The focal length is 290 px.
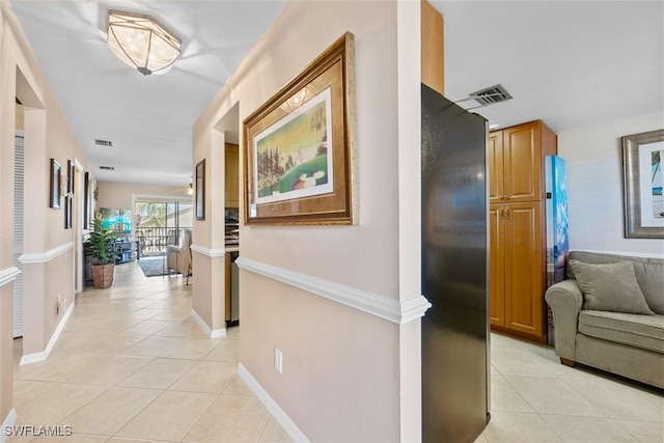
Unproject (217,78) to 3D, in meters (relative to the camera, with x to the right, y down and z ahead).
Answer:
(-0.94, -1.17, 2.34)

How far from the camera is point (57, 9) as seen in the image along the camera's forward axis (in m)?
1.58

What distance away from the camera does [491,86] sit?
7.18 feet

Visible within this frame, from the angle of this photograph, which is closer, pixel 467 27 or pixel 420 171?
pixel 420 171

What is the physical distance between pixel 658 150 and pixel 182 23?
4073 millimetres

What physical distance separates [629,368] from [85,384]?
3.95 m

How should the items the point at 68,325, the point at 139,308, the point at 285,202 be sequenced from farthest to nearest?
the point at 139,308
the point at 68,325
the point at 285,202

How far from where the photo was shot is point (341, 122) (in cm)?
117

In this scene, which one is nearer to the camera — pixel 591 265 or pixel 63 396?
pixel 63 396

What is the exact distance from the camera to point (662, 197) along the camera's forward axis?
8.65ft

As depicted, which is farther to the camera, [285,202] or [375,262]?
[285,202]

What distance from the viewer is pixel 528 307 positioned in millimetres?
2863

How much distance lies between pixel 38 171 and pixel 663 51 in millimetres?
4627

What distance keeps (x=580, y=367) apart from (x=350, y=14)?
3083 millimetres

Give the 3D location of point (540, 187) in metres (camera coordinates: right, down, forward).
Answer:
(2.06, -0.34, 2.83)

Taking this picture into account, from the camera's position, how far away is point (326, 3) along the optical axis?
1304mm

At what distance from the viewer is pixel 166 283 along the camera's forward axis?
544cm

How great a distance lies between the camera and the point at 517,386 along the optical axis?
6.88 ft

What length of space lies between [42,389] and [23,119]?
2.34 meters

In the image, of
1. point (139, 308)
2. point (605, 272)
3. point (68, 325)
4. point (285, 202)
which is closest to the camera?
point (285, 202)

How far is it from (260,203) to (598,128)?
3522mm

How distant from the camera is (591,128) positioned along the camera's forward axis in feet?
9.84

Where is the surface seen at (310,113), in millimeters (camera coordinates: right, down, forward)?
(-101, -510, 1351)
